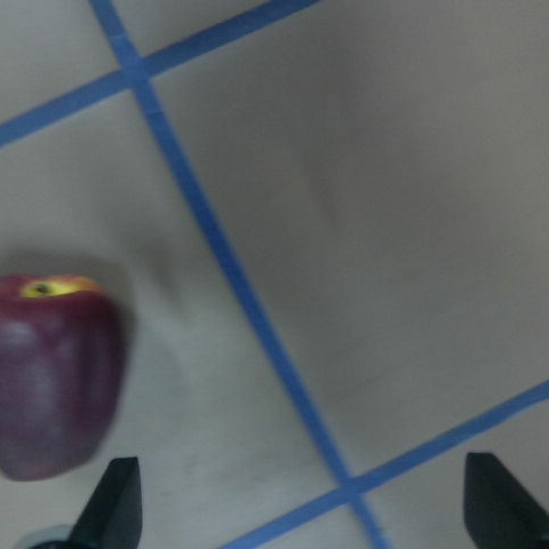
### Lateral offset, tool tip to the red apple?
With respect to the gripper tips, the lateral displacement of the red apple is 0.098 m to the left.

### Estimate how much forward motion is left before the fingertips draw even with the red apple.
The remaining forward travel before the fingers are even with the red apple is 0.044 m.

